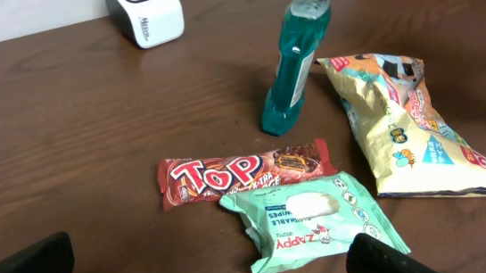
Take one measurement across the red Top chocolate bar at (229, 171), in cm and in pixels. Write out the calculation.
Actual size ≈ 16.7 cm
Edges: (159, 185), (327, 154)
Apparent size = √((327 − 159)² + (185 − 154)²) = 171 px
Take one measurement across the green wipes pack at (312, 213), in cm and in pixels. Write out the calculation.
Actual size ≈ 6.1 cm
Edges: (307, 181), (320, 256)
Apparent size = √((320 − 307)² + (256 − 181)²) = 76 px
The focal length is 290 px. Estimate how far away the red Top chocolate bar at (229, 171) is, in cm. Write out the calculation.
Distance = focal length × actual size ÷ apparent size = 290 × 16.7 ÷ 171 = 28.3 cm
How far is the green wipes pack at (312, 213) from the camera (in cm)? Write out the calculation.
Distance = focal length × actual size ÷ apparent size = 290 × 6.1 ÷ 76 = 23.3 cm
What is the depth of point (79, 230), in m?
0.247
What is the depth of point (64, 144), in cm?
31.2
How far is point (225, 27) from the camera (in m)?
0.506
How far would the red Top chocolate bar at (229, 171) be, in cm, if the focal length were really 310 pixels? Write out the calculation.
Distance = focal length × actual size ÷ apparent size = 310 × 16.7 ÷ 171 = 30.3 cm
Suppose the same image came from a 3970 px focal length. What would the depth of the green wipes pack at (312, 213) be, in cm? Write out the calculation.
Distance = focal length × actual size ÷ apparent size = 3970 × 6.1 ÷ 76 = 318.6 cm
